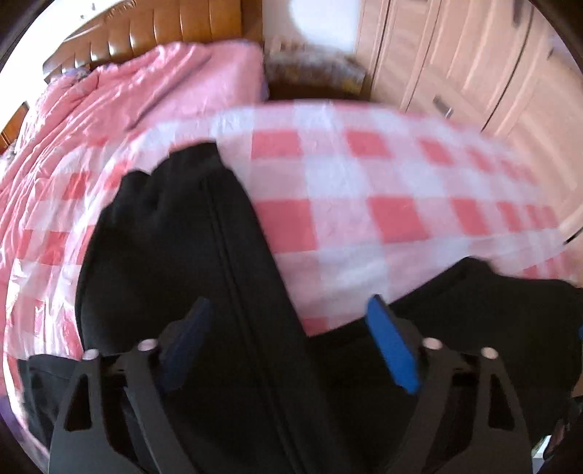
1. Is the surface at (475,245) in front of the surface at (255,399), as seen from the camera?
No
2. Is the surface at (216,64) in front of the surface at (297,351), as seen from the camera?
No
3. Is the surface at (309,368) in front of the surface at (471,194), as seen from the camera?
Yes
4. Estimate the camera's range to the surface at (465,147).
Around 10.6 inches
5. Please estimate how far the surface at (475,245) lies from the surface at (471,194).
Around 3.2 inches
